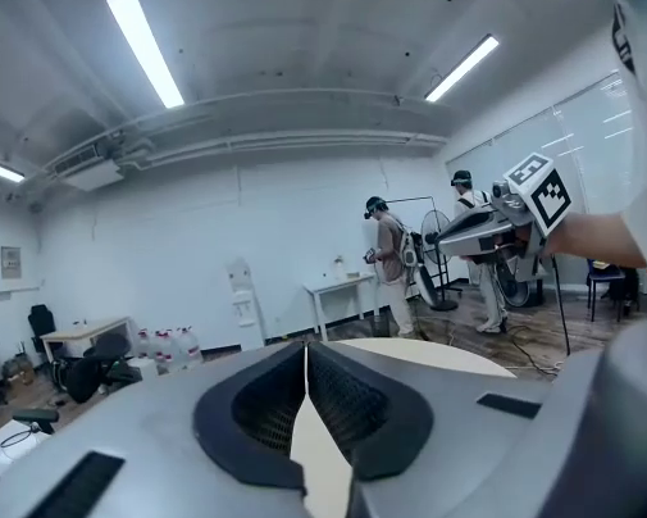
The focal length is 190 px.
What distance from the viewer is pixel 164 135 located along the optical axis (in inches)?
75.63

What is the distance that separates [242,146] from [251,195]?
687 mm

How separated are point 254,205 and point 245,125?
126.5 centimetres

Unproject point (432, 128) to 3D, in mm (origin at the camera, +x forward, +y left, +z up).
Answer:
(3214, -2261, 2565)

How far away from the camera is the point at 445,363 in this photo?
0.55 m

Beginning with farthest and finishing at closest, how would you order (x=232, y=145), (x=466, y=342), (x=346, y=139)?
(x=346, y=139) > (x=232, y=145) > (x=466, y=342)

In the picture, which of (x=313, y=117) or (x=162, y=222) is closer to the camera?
(x=162, y=222)

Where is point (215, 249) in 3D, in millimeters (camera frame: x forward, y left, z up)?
(2370, 1450, 120)

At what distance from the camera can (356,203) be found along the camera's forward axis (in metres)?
3.01

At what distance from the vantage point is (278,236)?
2.64 metres

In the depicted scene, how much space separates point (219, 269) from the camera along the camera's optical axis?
2.38m

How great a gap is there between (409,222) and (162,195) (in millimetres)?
3797

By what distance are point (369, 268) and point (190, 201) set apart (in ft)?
9.37

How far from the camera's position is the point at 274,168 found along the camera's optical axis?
2640 millimetres

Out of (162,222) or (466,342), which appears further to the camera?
(162,222)

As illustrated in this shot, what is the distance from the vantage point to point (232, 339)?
7.921ft

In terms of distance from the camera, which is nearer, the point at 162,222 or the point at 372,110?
the point at 162,222

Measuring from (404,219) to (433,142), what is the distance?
1685 millimetres

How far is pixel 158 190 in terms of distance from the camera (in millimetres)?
2120

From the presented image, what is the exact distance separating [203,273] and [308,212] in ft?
5.65

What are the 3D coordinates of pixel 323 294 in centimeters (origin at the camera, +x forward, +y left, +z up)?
(283.5, -0.4, -52.0)

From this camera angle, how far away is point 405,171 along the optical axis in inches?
130.40

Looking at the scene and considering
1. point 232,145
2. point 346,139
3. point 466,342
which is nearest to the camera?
point 466,342
